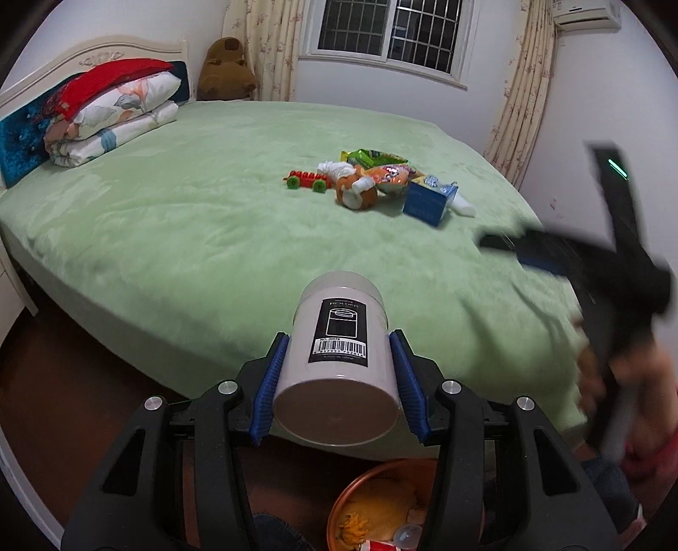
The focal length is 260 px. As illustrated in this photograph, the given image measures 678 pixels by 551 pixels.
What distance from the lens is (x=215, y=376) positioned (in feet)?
0.766

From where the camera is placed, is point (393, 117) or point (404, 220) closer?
point (404, 220)

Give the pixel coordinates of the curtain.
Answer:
(271, 43)

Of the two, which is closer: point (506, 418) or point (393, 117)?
point (506, 418)

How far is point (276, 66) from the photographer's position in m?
1.723

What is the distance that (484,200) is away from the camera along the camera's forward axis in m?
0.454

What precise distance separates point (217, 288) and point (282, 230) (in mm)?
100

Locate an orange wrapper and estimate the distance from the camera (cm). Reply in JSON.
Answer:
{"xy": [393, 176], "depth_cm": 33.3}

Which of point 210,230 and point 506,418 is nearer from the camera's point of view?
point 506,418

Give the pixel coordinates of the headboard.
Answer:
[126, 46]

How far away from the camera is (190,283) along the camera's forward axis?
0.216 metres

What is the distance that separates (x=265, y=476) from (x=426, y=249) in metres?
0.591

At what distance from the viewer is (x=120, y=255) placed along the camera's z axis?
0.229m

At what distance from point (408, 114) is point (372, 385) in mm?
2491

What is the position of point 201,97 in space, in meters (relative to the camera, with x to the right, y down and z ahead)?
(-1.206, -1.551, 1.629)

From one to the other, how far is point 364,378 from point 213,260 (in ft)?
0.692

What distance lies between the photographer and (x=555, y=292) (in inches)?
10.63

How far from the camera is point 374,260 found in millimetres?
259

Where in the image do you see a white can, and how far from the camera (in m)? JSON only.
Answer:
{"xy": [339, 352], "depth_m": 0.087}

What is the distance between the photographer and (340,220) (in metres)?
0.311

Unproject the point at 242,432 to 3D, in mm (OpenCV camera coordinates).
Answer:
(-28, 44, 60)

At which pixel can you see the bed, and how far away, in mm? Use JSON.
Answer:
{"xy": [190, 203], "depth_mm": 312}

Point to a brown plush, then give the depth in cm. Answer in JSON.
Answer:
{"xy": [226, 70], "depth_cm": 158.7}
